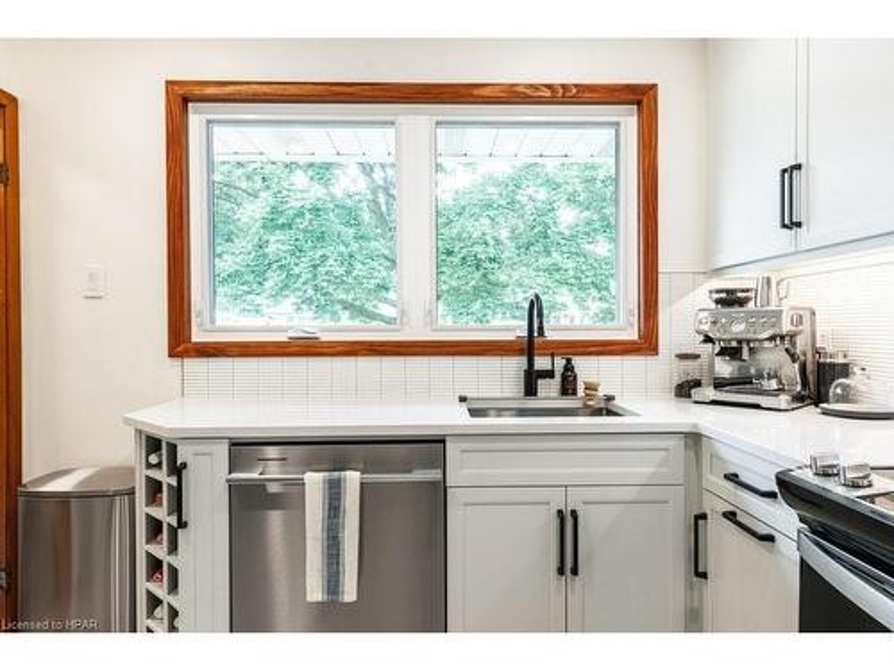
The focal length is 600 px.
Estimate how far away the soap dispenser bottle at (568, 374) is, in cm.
232.4
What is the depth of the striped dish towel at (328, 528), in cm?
171.7
